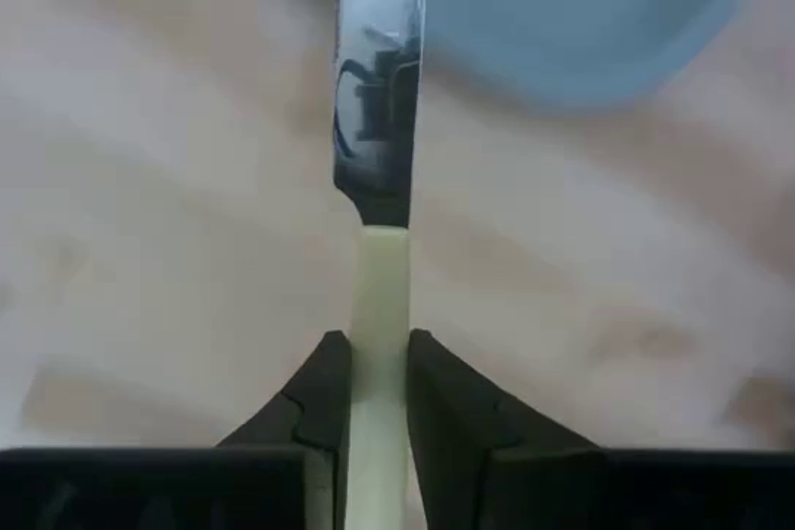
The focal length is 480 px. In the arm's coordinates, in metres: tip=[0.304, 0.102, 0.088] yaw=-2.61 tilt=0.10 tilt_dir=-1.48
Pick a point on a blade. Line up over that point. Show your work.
Blade: pixel (379, 86)
Going straight down, the gripper lands at: (377, 348)
Offset right in the picture: about -0.002 m
Offset up in the picture: about 0.056 m
Picture right, in the arm's axes = (cos(yaw), sin(yaw)) = (cos(-2.61), sin(-2.61)) = (-0.862, -0.507)
Picture up, in the arm's axes = (-sin(yaw), cos(yaw)) = (0.507, -0.862)
Move = offset right * picture right + offset up * picture up = -0.002 * (-0.862, -0.507) + 0.056 * (0.507, -0.862) = (0.030, -0.047) m
Target = tip + move = (0.304, 0.102) + (0.030, -0.047) = (0.334, 0.055) m
Distance to move = sqrt(0.030^2 + (-0.047)^2) = 0.056 m
Lined up before moving (within 0.02 m)? 0.056 >= 0.02, so no
